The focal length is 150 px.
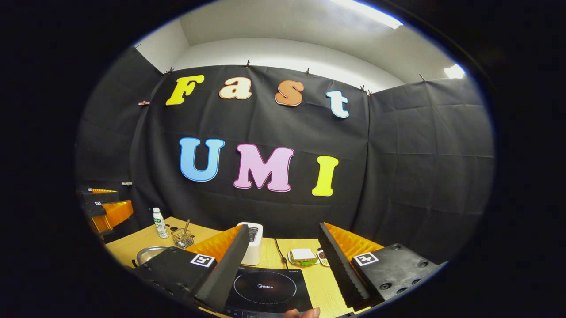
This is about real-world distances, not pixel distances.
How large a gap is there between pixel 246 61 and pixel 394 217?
1948 mm

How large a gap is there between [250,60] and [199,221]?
64.63 inches

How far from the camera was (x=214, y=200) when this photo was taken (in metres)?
0.861

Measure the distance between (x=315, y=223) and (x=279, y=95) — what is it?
3.716 ft

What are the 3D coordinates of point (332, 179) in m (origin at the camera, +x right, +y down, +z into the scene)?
(0.356, 0.137, 0.988)

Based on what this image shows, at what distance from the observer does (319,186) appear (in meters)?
0.967

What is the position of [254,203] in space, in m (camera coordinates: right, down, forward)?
(-0.190, 0.308, 0.899)

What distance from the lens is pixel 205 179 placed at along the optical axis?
0.861 metres

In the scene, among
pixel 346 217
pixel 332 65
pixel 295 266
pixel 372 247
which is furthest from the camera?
pixel 332 65

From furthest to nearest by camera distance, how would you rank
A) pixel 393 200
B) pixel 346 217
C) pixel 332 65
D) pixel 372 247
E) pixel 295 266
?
pixel 332 65, pixel 346 217, pixel 393 200, pixel 295 266, pixel 372 247

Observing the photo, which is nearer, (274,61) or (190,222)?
(190,222)

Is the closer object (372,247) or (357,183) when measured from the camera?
(372,247)

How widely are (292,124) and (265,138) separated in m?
0.227

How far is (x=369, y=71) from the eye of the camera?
1.237m

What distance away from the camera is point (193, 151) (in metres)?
0.839

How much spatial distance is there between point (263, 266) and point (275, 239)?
280mm

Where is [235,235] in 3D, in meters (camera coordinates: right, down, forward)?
(-0.046, 0.080, 0.116)

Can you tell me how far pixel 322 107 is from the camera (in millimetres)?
1043

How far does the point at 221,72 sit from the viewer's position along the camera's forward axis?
0.909 meters

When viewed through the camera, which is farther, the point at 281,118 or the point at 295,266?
the point at 281,118

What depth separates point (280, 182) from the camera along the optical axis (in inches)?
36.75

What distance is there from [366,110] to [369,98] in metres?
0.207

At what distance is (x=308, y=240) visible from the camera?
0.743m
